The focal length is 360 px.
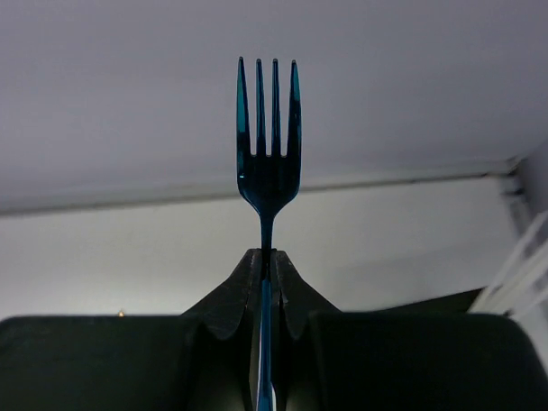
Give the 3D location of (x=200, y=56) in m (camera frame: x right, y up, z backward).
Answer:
(-0.067, 0.137, -0.324)

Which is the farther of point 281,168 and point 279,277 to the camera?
point 281,168

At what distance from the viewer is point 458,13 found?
29.1 cm

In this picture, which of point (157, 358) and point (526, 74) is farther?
point (526, 74)

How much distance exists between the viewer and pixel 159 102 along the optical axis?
38.2 cm

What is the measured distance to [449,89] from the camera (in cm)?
37.9

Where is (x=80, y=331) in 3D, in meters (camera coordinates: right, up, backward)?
(-0.018, -0.012, -0.033)

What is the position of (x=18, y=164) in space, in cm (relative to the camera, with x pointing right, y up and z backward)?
(-36.7, 5.9, -49.6)

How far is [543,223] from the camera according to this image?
496 mm

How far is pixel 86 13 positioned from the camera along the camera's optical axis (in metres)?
0.28

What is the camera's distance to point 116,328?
3.3cm

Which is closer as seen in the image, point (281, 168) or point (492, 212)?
point (281, 168)

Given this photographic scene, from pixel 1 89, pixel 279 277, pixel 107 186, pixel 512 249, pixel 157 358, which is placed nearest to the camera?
pixel 157 358

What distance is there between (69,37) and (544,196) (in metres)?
0.61

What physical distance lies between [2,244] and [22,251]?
3.8 centimetres

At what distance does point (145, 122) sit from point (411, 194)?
14.23 inches

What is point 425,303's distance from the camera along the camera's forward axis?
324mm

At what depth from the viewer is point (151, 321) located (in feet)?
0.11

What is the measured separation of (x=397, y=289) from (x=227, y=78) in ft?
1.06

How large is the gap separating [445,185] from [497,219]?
0.08 m

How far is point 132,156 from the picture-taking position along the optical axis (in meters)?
0.49

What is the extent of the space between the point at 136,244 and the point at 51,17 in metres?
0.30

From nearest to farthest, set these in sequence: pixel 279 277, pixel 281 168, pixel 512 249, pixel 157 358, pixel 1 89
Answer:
1. pixel 157 358
2. pixel 279 277
3. pixel 281 168
4. pixel 1 89
5. pixel 512 249
